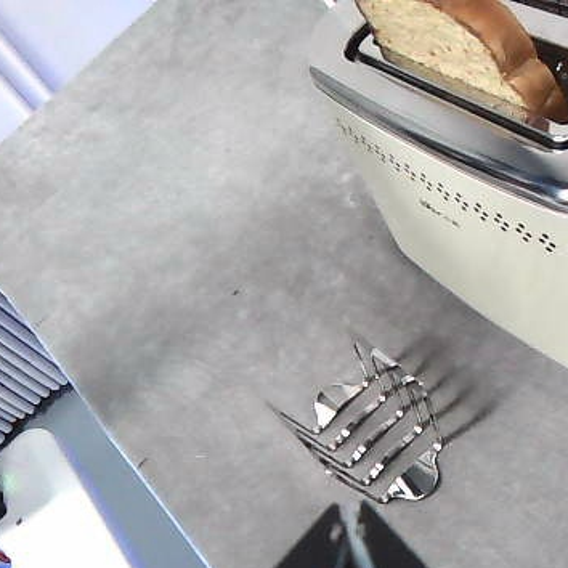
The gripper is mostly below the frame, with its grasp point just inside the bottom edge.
What about the bread, within 400 mm of the jaw tips?
yes
